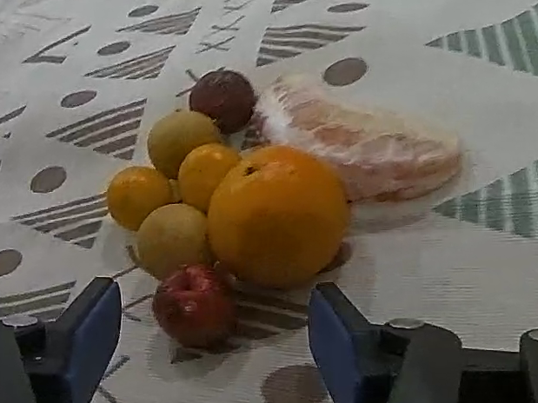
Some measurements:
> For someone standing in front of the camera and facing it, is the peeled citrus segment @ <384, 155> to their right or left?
left
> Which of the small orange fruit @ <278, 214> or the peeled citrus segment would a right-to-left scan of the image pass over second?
the small orange fruit
